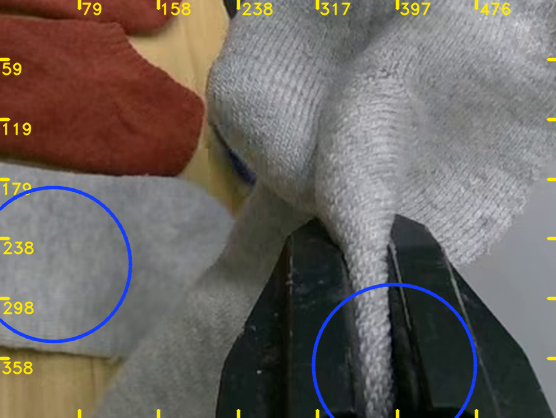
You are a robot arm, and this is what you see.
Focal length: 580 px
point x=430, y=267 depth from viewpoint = 0.074m
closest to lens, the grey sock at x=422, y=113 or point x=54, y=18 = The grey sock at x=422, y=113
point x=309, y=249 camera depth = 0.080m
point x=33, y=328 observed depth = 0.228m
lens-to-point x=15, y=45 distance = 0.278m
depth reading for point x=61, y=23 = 0.301m
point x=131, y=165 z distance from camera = 0.281m
